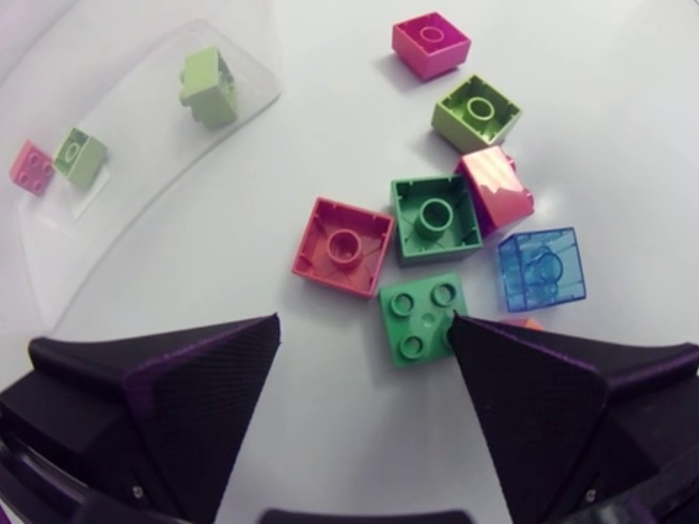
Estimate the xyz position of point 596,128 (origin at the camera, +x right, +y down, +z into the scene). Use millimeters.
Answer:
(151, -79, 148)

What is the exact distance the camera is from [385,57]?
0.166 m

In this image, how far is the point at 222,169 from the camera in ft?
0.521

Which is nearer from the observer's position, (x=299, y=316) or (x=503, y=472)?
(x=503, y=472)

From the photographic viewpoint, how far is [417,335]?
0.117m

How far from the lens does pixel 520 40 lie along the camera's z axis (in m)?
0.164

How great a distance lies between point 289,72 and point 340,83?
33 millimetres

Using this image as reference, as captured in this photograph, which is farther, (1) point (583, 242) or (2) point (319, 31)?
(2) point (319, 31)

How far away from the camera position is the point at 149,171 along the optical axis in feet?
0.532

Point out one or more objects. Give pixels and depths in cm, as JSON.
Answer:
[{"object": "pink brick", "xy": [345, 246], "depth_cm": 13.2}, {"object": "green brick", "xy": [423, 312], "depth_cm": 12.1}, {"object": "container", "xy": [133, 133], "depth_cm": 17.0}]

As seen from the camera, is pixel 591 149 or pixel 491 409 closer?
pixel 491 409

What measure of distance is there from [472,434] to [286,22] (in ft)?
0.867

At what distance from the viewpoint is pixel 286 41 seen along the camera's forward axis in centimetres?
17.4

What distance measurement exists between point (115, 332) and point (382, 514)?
0.164m

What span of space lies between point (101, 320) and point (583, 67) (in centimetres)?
34.9

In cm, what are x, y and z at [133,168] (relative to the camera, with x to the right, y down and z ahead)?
(-13.3, -5.4, 16.4)

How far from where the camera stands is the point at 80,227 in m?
0.160

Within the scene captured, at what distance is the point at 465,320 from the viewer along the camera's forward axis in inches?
3.81
